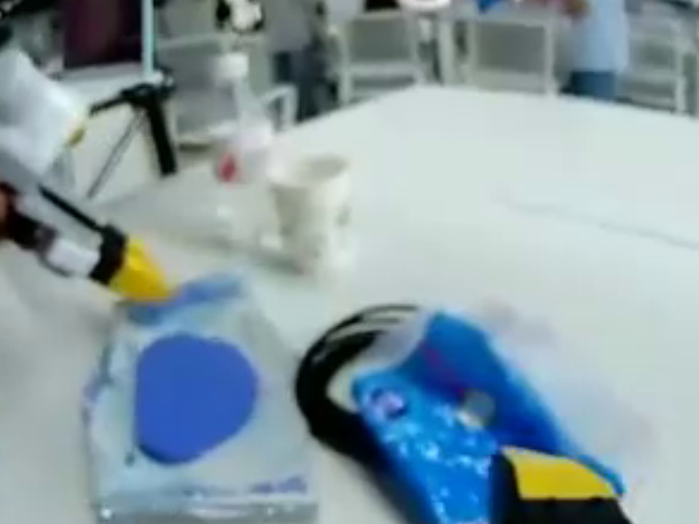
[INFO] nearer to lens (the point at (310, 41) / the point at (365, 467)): the point at (365, 467)
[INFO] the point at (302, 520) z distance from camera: 21.7 cm
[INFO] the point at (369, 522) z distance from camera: 21.5 cm
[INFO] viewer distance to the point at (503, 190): 55.7 cm
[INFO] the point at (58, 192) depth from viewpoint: 31.4 cm
